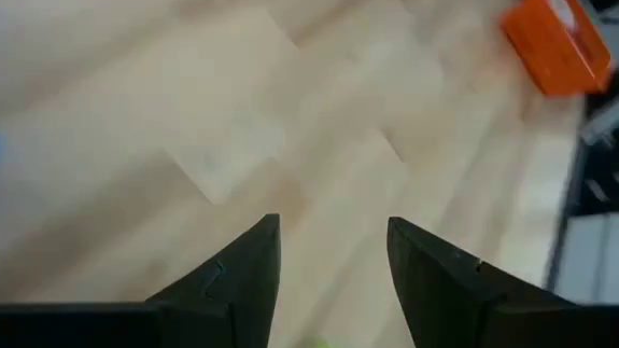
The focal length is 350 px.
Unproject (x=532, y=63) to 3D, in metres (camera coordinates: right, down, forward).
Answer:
(0.294, -0.146, 0.460)

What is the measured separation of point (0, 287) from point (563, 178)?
55.3 cm

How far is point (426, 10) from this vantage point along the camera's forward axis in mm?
378

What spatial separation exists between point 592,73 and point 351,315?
0.438 m

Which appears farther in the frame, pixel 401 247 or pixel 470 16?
pixel 470 16

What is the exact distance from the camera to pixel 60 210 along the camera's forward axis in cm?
16.0

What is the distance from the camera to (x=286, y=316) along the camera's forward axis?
0.206m

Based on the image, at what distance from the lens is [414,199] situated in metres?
0.292

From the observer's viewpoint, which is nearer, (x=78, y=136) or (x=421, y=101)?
(x=78, y=136)

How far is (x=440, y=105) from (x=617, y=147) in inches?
17.38

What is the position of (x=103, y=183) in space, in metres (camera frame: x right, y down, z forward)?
(-0.103, 0.005, 0.172)

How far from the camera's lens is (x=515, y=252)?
1.148 ft

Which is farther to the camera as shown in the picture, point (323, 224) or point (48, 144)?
point (323, 224)

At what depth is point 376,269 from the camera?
251mm

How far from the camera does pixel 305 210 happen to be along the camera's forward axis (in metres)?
0.232

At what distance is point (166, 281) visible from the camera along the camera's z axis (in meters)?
0.176

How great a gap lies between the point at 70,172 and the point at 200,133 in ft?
0.228

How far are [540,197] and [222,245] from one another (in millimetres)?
380

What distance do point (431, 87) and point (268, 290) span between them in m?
0.311

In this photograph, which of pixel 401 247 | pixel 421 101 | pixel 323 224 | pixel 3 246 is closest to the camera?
pixel 401 247

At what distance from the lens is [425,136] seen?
321mm

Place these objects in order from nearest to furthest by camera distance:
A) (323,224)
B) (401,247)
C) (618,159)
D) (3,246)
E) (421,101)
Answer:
(401,247) < (3,246) < (323,224) < (421,101) < (618,159)

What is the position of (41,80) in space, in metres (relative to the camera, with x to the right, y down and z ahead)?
(-0.133, -0.047, 0.169)
